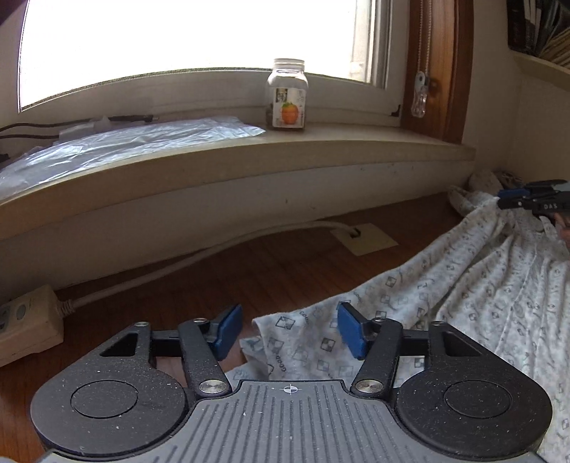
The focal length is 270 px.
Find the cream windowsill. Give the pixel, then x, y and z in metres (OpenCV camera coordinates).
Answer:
[321,142], at (0.029, -0.097, 0.244)

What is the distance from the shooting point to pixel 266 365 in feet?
0.508

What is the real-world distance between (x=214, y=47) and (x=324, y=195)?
0.830 feet

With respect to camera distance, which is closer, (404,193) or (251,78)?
(251,78)

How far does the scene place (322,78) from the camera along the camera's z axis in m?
0.349

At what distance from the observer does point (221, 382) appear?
0.207 feet

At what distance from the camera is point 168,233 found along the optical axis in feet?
0.797

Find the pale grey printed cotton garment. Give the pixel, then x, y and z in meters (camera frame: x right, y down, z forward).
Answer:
(481, 285), at (0.194, 0.043, 0.219)

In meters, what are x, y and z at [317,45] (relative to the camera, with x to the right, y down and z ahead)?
(0.042, -0.320, 0.343)

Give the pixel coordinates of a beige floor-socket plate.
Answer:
(363, 238)

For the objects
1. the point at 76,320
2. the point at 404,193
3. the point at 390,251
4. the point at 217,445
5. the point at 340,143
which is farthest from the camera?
the point at 404,193

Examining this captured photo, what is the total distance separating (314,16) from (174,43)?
22.7cm

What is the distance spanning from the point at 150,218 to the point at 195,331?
17.3 cm

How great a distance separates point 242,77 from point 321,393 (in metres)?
0.348

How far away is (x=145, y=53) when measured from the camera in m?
0.228

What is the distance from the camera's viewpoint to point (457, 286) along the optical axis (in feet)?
0.713

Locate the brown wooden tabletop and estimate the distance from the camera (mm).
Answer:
[271, 264], 260 mm

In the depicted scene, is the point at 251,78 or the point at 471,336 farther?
the point at 251,78

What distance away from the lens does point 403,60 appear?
1.309 feet

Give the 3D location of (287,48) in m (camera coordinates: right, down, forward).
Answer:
(-0.006, -0.294, 0.324)

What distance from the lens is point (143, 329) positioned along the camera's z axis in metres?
0.086
